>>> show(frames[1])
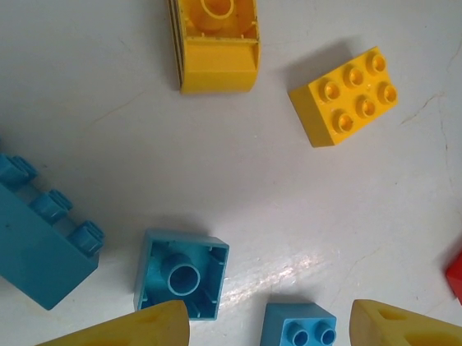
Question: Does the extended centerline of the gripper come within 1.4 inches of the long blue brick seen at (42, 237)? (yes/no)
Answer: no

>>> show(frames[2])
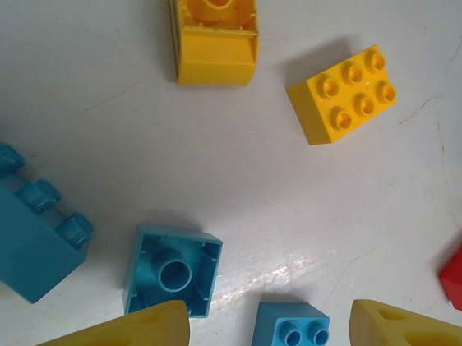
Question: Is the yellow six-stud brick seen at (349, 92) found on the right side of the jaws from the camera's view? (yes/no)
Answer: yes

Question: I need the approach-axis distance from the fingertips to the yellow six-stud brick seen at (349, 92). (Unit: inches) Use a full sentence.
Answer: Along the tool axis, the yellow six-stud brick seen at (349, 92) sits beyond the tool tip by 3.6 inches.

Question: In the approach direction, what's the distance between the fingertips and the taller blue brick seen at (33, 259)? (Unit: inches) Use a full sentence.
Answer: In the gripper's forward direction, the gap from the tips to the taller blue brick seen at (33, 259) measures 0.3 inches.

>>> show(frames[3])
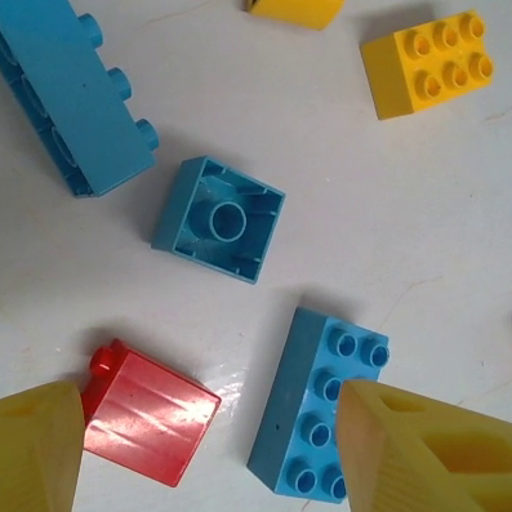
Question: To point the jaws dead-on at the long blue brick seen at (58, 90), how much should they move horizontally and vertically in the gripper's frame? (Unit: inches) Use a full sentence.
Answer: Pointing the fingers straight at the long blue brick seen at (58, 90) calls for a shift of 1.5 inches left and 1.8 inches up.

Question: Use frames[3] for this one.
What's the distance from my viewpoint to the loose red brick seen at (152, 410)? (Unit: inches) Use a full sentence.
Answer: The range from the camera to the loose red brick seen at (152, 410) is 6.2 inches.

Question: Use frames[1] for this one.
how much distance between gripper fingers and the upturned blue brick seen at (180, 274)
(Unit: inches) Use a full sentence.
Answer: The separation between the fingertips and the upturned blue brick seen at (180, 274) measures 2.0 inches.

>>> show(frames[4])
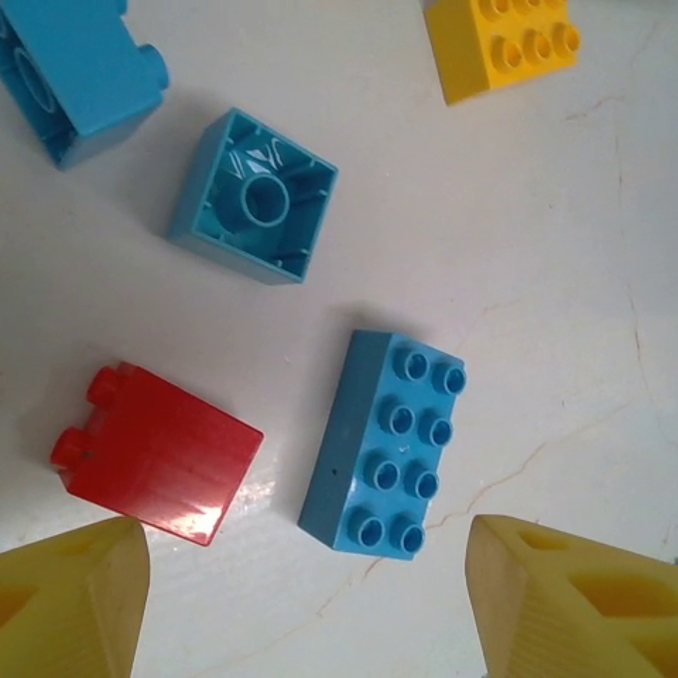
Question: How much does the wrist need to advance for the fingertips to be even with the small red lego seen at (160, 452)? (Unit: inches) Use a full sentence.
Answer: The forward distance from the fingertips along the gripper's axis to the small red lego seen at (160, 452) is 1.4 inches.

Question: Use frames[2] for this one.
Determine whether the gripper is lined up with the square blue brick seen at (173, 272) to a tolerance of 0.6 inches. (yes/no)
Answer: no

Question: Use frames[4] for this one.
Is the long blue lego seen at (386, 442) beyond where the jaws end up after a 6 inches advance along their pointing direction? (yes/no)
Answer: no

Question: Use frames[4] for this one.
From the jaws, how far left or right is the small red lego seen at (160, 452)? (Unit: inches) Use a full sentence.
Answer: Compared with the fingertips, the small red lego seen at (160, 452) sits off to the side by 1.3 inches left.

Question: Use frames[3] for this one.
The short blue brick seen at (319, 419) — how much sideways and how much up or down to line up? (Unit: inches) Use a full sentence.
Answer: The sideways and vertical offset from the gripper's axis to the short blue brick seen at (319, 419) is 1.5 inches right and 2.6 inches down.

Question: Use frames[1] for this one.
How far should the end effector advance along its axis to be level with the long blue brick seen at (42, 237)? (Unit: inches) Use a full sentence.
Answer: The remaining forward travel before the fingers are even with the long blue brick seen at (42, 237) is 0.5 inches.

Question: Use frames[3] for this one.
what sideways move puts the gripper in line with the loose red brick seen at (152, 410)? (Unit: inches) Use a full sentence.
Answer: Compared with the fingertips, the loose red brick seen at (152, 410) sits off to the side by 0.7 inches left.

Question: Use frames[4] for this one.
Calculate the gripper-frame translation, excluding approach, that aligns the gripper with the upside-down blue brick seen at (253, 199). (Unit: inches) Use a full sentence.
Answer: The sideways and vertical offset from the gripper's axis to the upside-down blue brick seen at (253, 199) is 0.5 inches left and 1.7 inches up.

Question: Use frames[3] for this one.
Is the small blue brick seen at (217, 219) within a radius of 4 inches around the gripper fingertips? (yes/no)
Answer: yes

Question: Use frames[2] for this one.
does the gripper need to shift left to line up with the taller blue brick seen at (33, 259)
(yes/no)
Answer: yes

